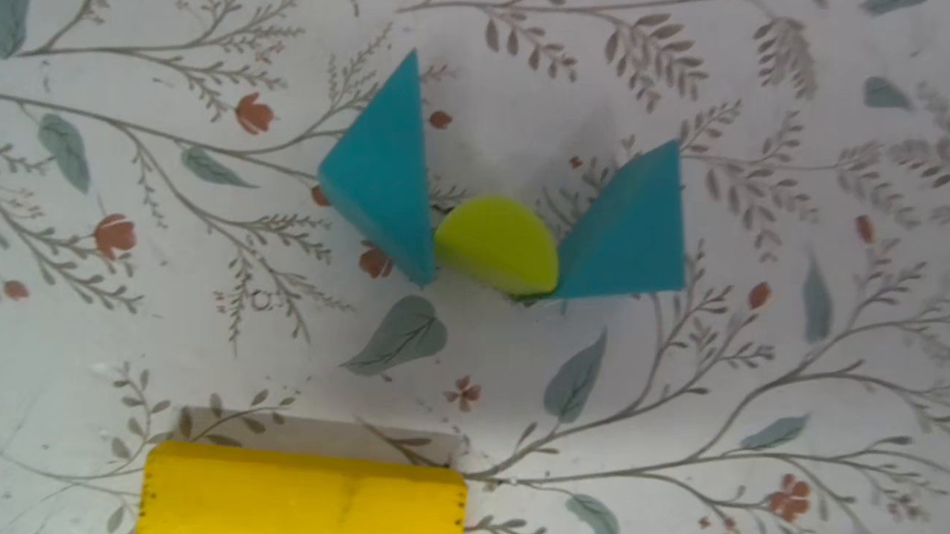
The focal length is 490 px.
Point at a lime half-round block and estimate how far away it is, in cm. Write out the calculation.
Location: (496, 242)
Endpoints: (446, 216), (558, 269)
Span in the image = sqrt((558 - 446)^2 + (269 - 216)^2) = 124 px
True span ≈ 3.3 cm
Depth = focal length * true span / span in the image = 490 * 3.3 / 124 = 13.0 cm
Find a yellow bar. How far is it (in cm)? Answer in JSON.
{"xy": [247, 511], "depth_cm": 13.6}
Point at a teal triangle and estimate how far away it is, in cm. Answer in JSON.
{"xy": [623, 248], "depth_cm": 13.8}
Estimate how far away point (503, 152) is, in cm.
16.4
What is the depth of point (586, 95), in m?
0.17
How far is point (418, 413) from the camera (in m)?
0.16
